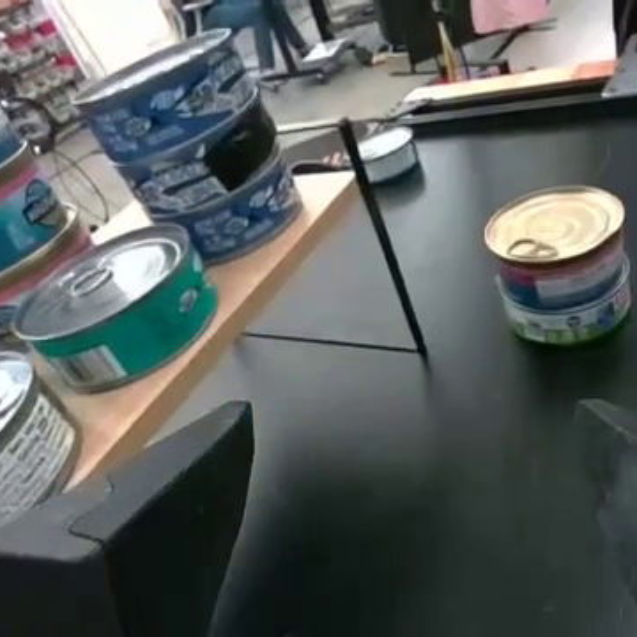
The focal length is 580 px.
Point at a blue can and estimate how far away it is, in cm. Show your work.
Pixel: (191, 176)
Edges: (136, 199), (274, 131)
Span in pixels = √((274 − 136)² + (199 − 131)²) = 154 px
Physical span ≈ 7.9 cm
Depth = focal length × physical span ÷ span in pixels = 580 × 7.9 ÷ 154 = 29.8 cm
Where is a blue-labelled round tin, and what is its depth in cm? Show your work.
Pixel: (176, 94)
Edges: (95, 133), (242, 63)
Span in pixels = √((242 − 95)² + (133 − 63)²) = 163 px
Physical span ≈ 7.7 cm
Depth = focal length × physical span ÷ span in pixels = 580 × 7.7 ÷ 163 = 27.4 cm
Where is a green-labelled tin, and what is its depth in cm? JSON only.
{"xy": [117, 312], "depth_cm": 22.9}
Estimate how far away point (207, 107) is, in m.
0.264
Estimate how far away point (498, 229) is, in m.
0.384
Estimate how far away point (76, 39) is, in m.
5.363
